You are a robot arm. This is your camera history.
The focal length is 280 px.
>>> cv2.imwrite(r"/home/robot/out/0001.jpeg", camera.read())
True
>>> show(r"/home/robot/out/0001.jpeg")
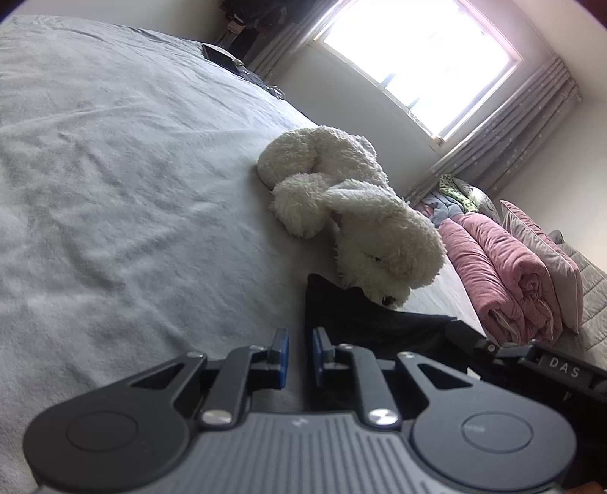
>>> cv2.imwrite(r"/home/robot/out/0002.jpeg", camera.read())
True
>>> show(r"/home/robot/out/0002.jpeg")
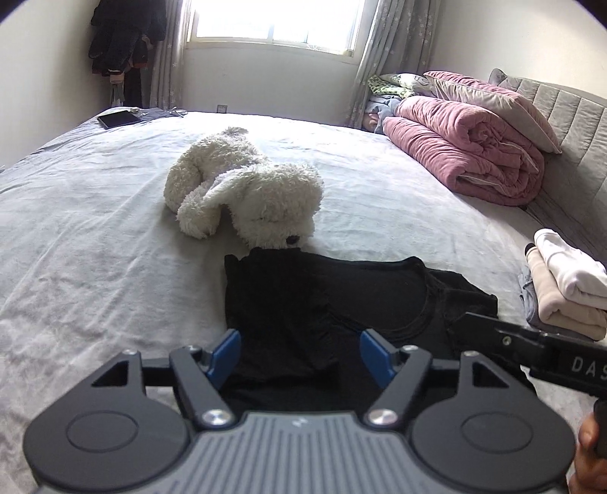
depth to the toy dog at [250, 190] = 13 inches
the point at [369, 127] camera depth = 70 inches
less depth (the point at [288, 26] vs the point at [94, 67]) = the point at [94, 67]
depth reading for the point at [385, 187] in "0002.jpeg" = 27 inches
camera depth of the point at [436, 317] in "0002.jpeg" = 13 inches
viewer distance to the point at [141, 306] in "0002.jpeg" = 10 inches
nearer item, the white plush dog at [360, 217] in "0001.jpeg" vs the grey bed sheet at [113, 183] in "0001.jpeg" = the grey bed sheet
